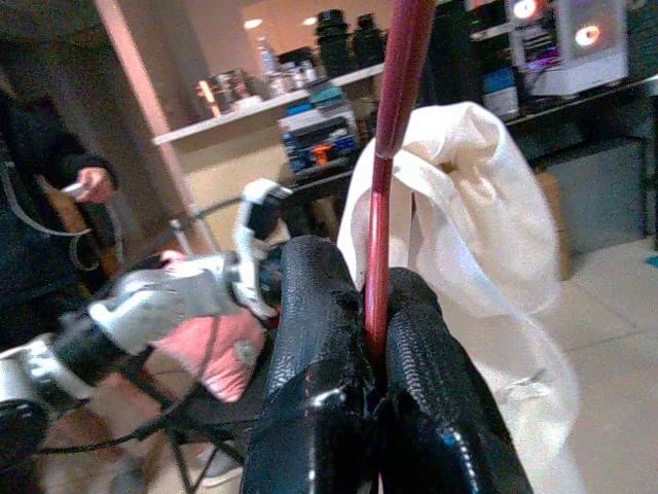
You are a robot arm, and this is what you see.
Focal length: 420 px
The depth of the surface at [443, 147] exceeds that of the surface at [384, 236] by 0.136 m.
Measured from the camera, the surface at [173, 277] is 0.400 m away.
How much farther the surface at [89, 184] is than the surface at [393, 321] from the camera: 0.878 m.
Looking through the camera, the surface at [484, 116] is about 0.241 m away.
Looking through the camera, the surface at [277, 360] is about 0.063 m away.
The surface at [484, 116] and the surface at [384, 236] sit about 0.192 m from each other.
